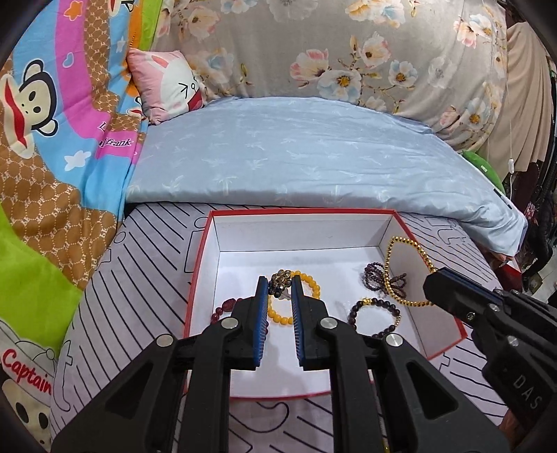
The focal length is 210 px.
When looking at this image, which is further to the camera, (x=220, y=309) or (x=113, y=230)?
(x=113, y=230)

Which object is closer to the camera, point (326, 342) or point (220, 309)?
point (326, 342)

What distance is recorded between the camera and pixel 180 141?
468mm

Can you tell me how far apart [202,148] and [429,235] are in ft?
1.596

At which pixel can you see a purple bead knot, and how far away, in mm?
(376, 275), 236 mm

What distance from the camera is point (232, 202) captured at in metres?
0.326

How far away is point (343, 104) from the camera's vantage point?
2.955 feet

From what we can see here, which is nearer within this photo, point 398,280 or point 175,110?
point 398,280

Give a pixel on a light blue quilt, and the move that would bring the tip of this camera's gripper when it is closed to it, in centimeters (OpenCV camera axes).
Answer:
(306, 157), offset (5.8, -17.6, 29.1)

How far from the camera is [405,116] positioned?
0.890 m

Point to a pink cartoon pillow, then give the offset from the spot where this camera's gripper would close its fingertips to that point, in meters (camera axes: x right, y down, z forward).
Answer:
(167, 84), offset (-0.416, -0.565, 0.459)

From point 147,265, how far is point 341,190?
306mm

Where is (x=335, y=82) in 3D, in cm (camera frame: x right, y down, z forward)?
(27.5, -69.5, 84.3)

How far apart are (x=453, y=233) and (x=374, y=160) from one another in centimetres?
24.7

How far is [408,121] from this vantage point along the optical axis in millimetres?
890

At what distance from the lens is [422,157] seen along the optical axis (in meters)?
0.553

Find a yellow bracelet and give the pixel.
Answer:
[310, 289]

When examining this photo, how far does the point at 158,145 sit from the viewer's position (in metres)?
0.456

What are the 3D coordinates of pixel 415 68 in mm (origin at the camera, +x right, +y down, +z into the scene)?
(687, -787, 682)

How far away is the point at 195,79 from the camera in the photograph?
757 millimetres

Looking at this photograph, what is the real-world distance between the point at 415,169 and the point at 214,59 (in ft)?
3.105

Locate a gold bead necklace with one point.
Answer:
[407,268]
